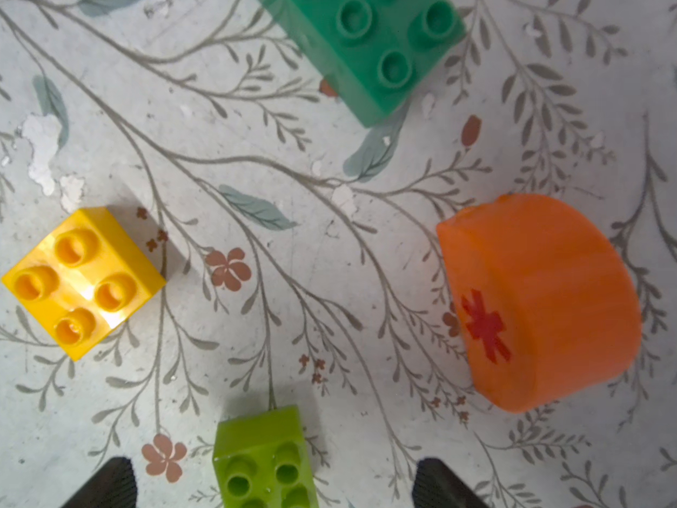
[request] What depth would a depth sensor at the camera report for the lime brick located at (263, 473)?
[reply] 11.7 cm
[request] i need the depth for the yellow brick located at (83, 282)
[reply] 9.5 cm
[request] From the viewpoint of this shot, is the surface at (110, 143) under 6.2 cm away?
[reply] no
[request] Depth of the orange half-round located at (544, 299) from the viewer?
[reply] 11.0 cm
[request] How far into the scene is the surface at (561, 8), counting from the camera?
[reply] 13.9 cm
[request] Please compute the straight-line distance between the orange half-round located at (544, 299) and the lime brick located at (263, 473).
[reply] 9.9 cm
